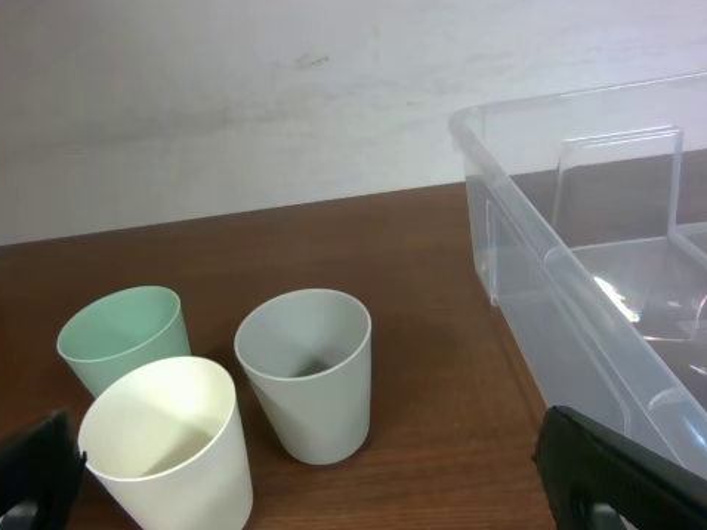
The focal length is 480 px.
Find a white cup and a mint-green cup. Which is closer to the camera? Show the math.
White cup: at (303, 335), depth ≈ 31.0 cm
Mint-green cup: at (126, 332), depth ≈ 34.5 cm
Depths: 31.0 < 34.5
Closer to the camera: white cup
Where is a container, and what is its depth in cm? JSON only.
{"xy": [626, 175], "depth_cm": 39.5}
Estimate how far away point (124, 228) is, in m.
0.68
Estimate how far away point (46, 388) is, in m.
0.40
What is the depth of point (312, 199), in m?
0.64
